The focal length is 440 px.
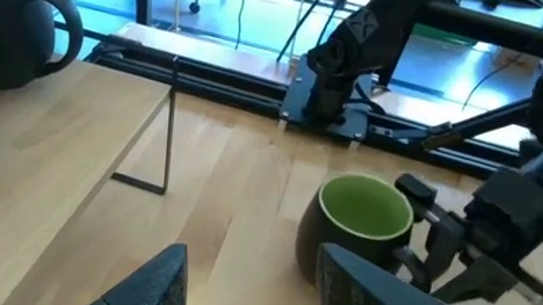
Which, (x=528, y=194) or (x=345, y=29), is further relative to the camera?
(x=345, y=29)

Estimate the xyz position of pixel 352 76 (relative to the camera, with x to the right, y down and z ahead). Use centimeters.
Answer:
(10.6, -10.2, 62.5)

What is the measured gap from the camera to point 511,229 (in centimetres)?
37.8

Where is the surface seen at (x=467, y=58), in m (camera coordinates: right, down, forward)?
(1.182, -0.566, 2.919)

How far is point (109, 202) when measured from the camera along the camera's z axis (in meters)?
0.485

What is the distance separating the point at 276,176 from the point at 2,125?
1.120 feet

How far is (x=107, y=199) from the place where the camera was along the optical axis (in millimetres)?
488

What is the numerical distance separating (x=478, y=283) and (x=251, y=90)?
438mm

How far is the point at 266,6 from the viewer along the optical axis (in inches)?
126.44

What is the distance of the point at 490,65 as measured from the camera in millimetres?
2924

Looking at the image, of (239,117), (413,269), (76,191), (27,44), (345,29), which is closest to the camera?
(76,191)

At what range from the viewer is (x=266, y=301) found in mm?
437

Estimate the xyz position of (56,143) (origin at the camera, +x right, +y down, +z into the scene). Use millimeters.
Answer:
(-170, -8, 329)

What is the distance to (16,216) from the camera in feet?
0.885

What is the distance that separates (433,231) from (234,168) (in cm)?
25.9

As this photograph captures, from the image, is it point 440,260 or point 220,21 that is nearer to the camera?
point 440,260

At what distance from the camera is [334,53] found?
604 mm

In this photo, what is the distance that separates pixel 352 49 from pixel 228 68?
229 millimetres

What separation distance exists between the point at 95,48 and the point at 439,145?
0.548m

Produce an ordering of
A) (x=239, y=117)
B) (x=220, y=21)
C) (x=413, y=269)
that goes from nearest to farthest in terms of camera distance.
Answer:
(x=413, y=269) → (x=239, y=117) → (x=220, y=21)

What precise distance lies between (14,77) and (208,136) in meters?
0.304

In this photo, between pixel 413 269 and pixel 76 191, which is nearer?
pixel 76 191

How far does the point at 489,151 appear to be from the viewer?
699mm
